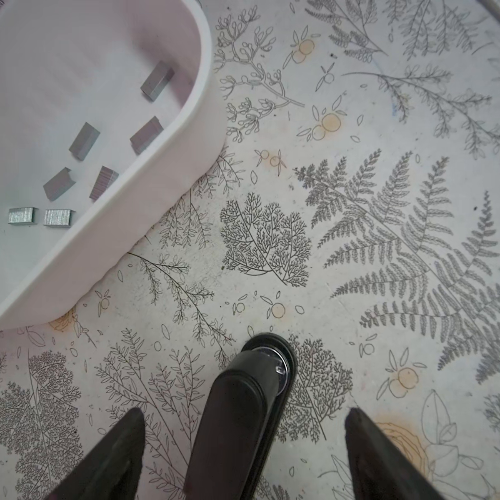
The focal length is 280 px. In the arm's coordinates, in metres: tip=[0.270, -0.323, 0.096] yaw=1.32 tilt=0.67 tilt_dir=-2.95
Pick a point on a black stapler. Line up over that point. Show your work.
Black stapler: at (251, 376)
Going straight down, the gripper lands at: (266, 395)
Offset right in the picture ≈ -0.007 m
Offset up in the picture ≈ 0.007 m
Picture right, in the arm's axes = (cos(yaw), sin(yaw)) = (cos(1.32), sin(1.32)) = (0.248, 0.969)
Picture up, in the arm's axes = (-sin(yaw), cos(yaw)) = (-0.969, 0.248)
Move = offset right * picture right + offset up * picture up = -0.007 * (0.248, 0.969) + 0.007 * (-0.969, 0.248) = (-0.009, -0.005) m
New position = tip + move = (0.270, -0.323) + (-0.009, -0.005) = (0.261, -0.328) m
Distance to move = sqrt((-0.009)^2 + (-0.005)^2) = 0.010 m
Lined up before the move (within 0.02 m)? 0.010 < 0.02, so yes
